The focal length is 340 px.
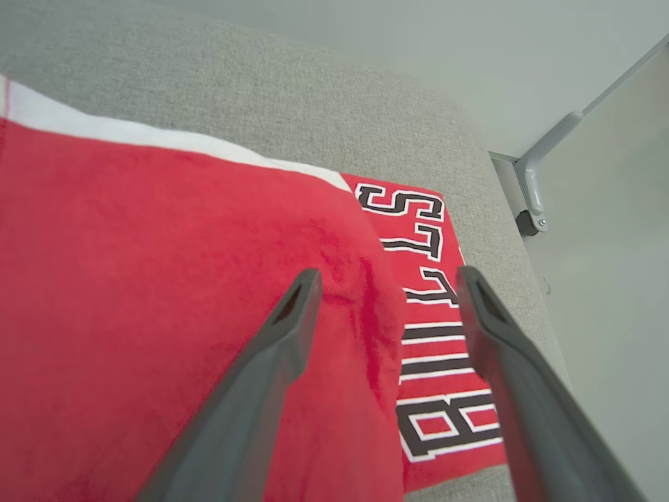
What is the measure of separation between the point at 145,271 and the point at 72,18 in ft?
0.592

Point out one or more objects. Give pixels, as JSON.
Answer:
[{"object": "white band", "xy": [139, 132]}]

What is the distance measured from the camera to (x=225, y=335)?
12.8cm

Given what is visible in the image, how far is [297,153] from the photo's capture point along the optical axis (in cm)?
21.0

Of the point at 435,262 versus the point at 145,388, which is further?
the point at 435,262

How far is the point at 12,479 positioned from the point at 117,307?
0.176 ft

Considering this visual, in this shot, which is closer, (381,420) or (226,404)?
(226,404)

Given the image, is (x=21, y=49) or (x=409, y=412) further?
(x=21, y=49)

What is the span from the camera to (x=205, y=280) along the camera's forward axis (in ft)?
0.437

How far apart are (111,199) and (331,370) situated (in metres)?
0.105

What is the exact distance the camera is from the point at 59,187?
0.450ft

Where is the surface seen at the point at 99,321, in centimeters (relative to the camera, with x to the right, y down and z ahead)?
(-7.6, 2.3, 11.9)

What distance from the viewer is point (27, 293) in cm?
12.1

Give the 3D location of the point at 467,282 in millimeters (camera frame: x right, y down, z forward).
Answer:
(38, 9, 94)

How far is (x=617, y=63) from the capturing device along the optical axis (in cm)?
60.6

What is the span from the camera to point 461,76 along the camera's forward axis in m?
0.643

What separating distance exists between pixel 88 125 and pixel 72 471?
5.12 inches

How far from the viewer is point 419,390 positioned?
14.8 cm
